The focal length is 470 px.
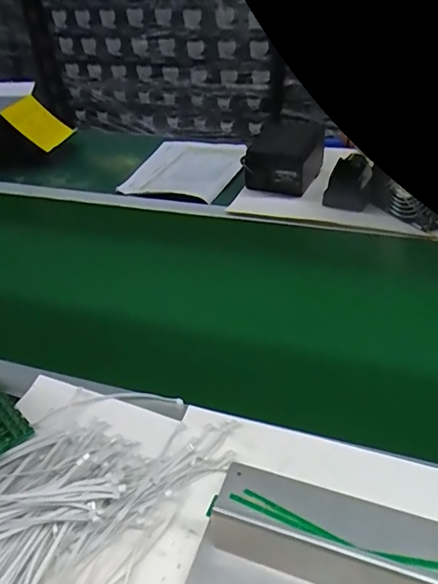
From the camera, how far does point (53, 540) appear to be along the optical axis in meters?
0.368

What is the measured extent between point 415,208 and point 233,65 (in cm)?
149.5

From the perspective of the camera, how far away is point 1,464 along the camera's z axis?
422mm

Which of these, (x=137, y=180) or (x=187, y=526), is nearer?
(x=187, y=526)

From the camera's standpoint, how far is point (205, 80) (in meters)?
2.051

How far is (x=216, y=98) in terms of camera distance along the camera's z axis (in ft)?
6.774

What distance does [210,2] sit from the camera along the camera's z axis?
1800mm

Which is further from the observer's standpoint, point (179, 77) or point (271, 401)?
point (179, 77)

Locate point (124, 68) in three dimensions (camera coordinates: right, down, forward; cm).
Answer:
(-43.1, -101.8, 213.0)

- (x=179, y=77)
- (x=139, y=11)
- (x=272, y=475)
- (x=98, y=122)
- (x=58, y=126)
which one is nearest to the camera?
(x=272, y=475)

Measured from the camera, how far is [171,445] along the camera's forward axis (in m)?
0.441

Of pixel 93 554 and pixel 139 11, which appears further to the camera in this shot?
pixel 139 11

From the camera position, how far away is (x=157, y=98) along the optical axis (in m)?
2.190

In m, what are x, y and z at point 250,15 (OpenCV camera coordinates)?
(0.121, -1.062, 1.793)

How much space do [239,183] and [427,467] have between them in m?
0.643

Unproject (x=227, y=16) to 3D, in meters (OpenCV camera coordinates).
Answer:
(0.034, -1.077, 1.830)

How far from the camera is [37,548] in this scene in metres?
0.365

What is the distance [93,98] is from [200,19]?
656 mm

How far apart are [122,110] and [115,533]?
2.280 meters

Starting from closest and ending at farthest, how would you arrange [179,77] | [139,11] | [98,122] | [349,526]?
[349,526], [139,11], [179,77], [98,122]

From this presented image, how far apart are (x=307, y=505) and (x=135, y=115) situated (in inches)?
85.69

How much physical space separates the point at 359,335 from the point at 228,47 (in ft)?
4.986

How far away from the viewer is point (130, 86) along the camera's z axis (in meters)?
2.221
